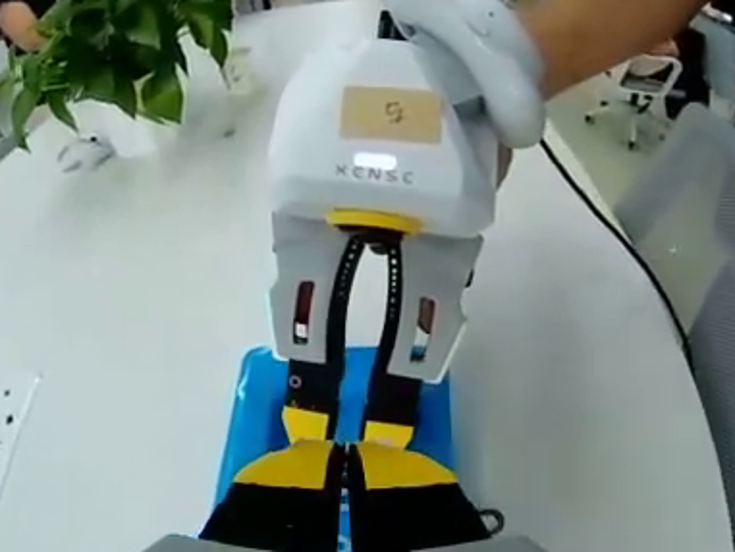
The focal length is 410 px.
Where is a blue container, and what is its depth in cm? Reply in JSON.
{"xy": [253, 435], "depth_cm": 22.4}
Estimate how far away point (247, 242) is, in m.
0.399
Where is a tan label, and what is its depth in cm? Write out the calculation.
Location: (379, 112)
Endpoints: (341, 111), (441, 118)
Size in pixels = √((441 − 341)² + (118 − 111)²) = 100 px
Real size ≈ 2.6 cm
Distance from the camera = focal length × real size / size in pixels = 410 × 2.6 / 100 = 10.7 cm
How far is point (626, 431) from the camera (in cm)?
21.4
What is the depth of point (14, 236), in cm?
48.0
